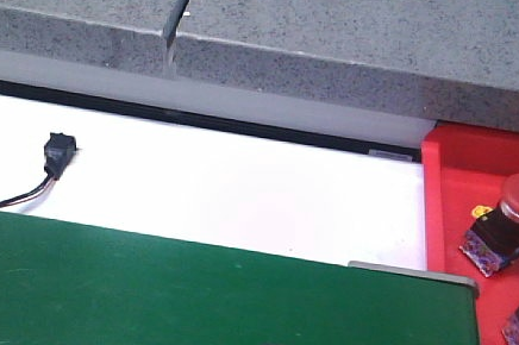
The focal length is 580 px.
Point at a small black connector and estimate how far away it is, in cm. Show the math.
Location: (60, 149)
Endpoints: (47, 173), (66, 135)
Size in pixels = √((66 − 47)² + (173 − 135)²) = 42 px
Real size ≈ 3.5 cm
Depth = focal length × real size ÷ size in pixels = 580 × 3.5 ÷ 42 = 48.3 cm
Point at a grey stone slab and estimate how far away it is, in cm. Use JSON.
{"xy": [501, 46], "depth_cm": 46.5}
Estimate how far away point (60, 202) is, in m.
0.457
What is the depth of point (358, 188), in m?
0.491
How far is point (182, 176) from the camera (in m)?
0.484
